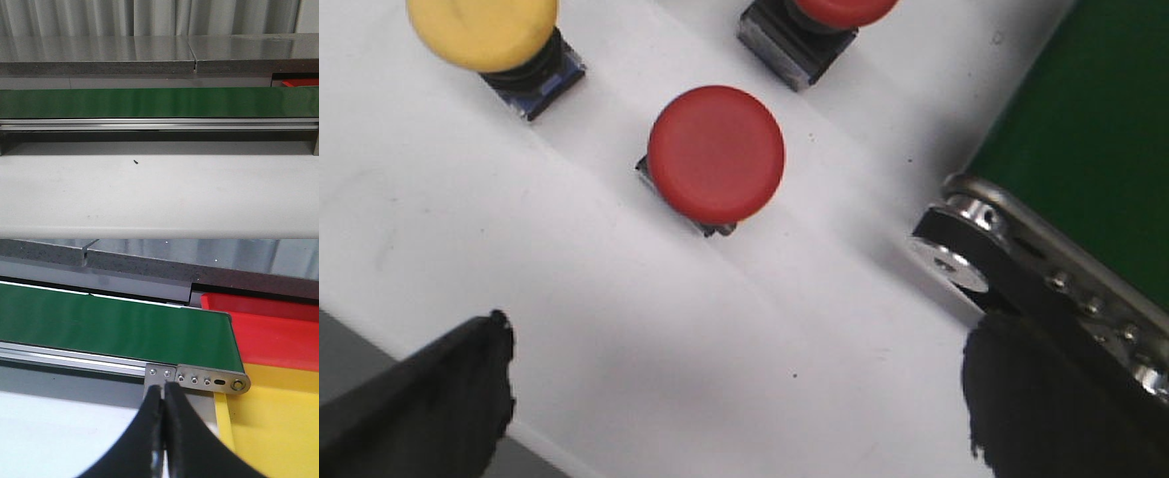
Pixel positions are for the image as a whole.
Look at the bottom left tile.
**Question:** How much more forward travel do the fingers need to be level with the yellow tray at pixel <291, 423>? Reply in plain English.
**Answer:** In the gripper's forward direction, the gap from the tips to the yellow tray at pixel <291, 423> measures 19.7 cm.

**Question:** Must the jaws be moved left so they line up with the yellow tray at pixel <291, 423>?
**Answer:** no

